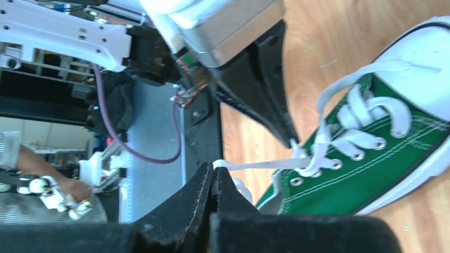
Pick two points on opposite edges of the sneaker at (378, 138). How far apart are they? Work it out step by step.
Physical span ≈ 9.9 cm
Opposite edges: (338, 80), (413, 189)
Span in the image = √((413 - 338)² + (189 - 80)²) = 132 px
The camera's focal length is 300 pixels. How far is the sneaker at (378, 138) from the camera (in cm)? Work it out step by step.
Depth = focal length · physical span / span in the image = 300 · 9.9 / 132 = 22.5 cm
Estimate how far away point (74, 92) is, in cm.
449.6
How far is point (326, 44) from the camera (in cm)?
32.5
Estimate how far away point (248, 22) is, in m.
0.119
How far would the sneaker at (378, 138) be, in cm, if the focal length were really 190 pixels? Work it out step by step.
Depth = focal length · physical span / span in the image = 190 · 9.9 / 132 = 14.2 cm
